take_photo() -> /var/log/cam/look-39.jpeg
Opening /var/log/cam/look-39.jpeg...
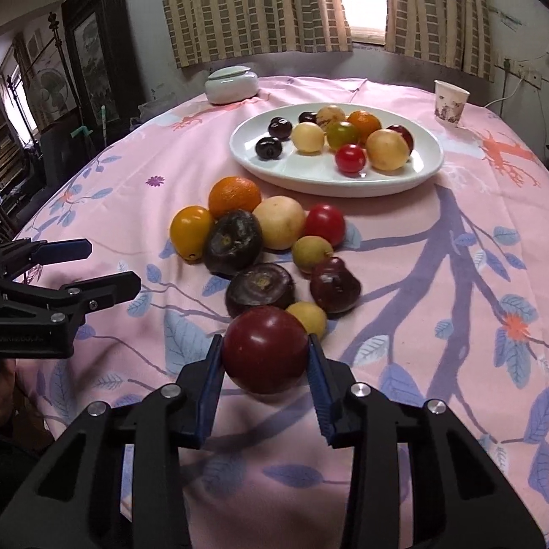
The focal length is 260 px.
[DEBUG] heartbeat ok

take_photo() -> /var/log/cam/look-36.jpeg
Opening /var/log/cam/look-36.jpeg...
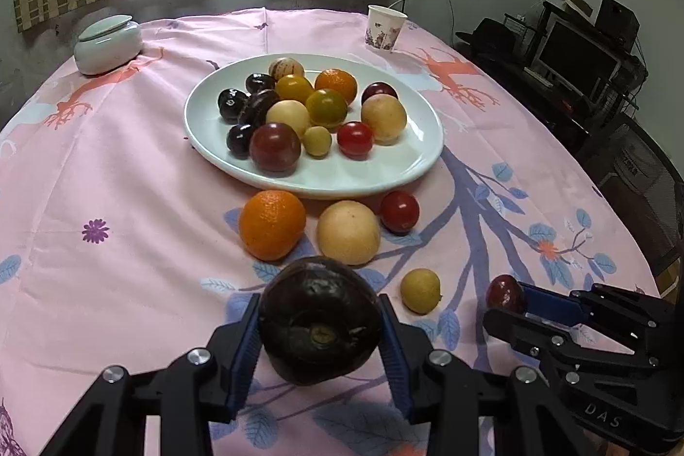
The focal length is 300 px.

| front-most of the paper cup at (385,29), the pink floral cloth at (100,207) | The pink floral cloth. |
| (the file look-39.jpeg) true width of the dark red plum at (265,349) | 36 millimeters. |
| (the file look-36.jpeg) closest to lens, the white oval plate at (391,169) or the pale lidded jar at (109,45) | The white oval plate. |
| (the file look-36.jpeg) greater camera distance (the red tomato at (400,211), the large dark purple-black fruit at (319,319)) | The red tomato. |
